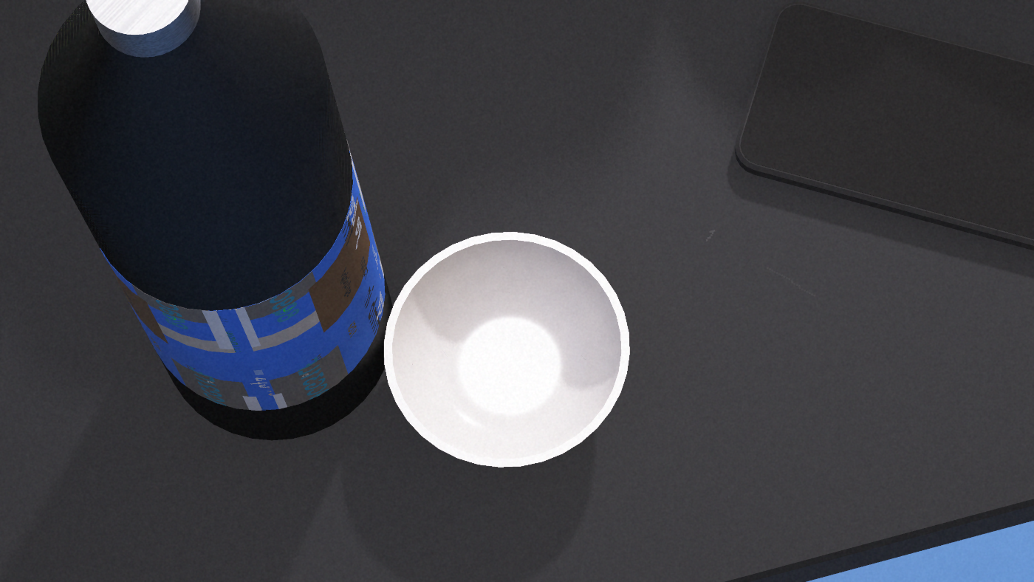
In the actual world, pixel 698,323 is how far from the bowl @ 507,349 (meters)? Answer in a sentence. The distance from pixel 698,323 to the bowl @ 507,349 is 0.072 m.
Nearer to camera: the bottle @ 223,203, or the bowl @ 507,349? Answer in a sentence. Comparing the bottle @ 223,203 with the bowl @ 507,349, the nearer to the camera is the bottle.
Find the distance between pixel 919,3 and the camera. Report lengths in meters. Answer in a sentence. From the viewpoint of this photo, pixel 919,3 is 1.149 m away.
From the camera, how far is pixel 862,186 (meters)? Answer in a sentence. The depth of pixel 862,186 is 1.117 m.
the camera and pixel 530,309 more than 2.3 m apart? nope
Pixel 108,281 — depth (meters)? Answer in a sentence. Pixel 108,281 appears at a camera distance of 1.128 m.
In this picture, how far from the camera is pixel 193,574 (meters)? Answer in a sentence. Measured from the camera, pixel 193,574 is 1.091 m away.
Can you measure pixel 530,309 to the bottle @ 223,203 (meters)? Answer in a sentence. Taking depth into account, pixel 530,309 and the bottle @ 223,203 are 0.251 m apart.
